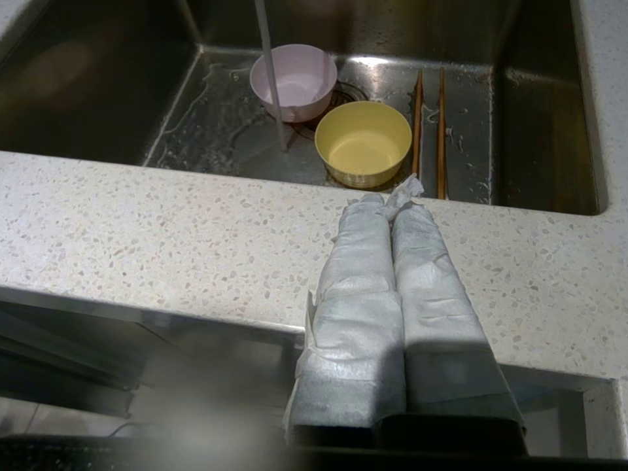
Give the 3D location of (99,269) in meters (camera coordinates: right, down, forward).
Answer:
(-0.135, 0.022, 0.275)

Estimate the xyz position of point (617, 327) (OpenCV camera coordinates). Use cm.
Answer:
(17.1, 5.2, 22.2)

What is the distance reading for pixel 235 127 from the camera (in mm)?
646

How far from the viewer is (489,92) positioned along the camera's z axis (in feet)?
1.93

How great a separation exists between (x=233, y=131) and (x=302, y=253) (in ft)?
1.41

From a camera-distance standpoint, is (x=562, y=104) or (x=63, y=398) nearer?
(x=562, y=104)

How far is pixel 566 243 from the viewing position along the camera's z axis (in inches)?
9.80

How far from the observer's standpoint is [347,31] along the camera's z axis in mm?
635

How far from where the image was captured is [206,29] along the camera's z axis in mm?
707

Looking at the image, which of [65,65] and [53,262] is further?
[65,65]

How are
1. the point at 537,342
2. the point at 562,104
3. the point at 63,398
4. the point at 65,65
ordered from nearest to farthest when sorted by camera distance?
the point at 537,342 → the point at 562,104 → the point at 65,65 → the point at 63,398

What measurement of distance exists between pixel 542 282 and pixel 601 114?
151 mm

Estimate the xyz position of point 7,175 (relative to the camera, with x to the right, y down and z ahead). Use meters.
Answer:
(-0.221, -0.043, 0.320)

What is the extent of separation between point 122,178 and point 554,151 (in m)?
0.35

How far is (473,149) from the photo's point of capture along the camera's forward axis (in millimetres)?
544

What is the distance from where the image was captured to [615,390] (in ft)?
0.68

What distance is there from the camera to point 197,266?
0.27 meters

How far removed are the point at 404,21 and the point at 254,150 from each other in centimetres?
28.7

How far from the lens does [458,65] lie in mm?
623

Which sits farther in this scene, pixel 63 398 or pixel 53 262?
pixel 63 398

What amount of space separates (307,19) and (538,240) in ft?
1.73

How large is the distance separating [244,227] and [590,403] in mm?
235

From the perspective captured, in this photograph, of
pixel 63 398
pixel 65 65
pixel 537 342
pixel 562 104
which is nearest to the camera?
pixel 537 342
